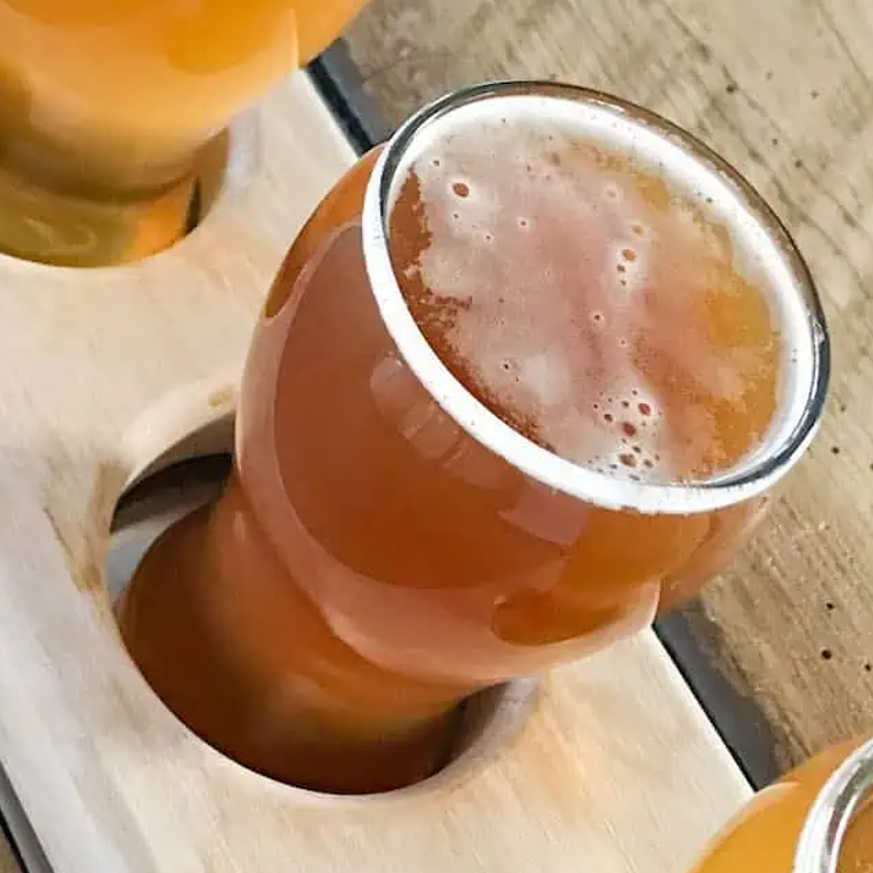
Input: How about the beer glass at pixel [478, 433], does it exceed 8 cm across? Yes or no?
Output: no
Input: longest dimension the glass base at pixel [252, 694]
Roughly is fine.
Output: close to 4 cm
Input: Which is farther away in this picture, the beer glass at pixel [478, 433] or the glass base at pixel [252, 694]?
Output: The glass base is further.
Input: From the image, estimate how long the beer glass at pixel [478, 433] really is. Roughly is fine.
Output: Approximately 9 cm.
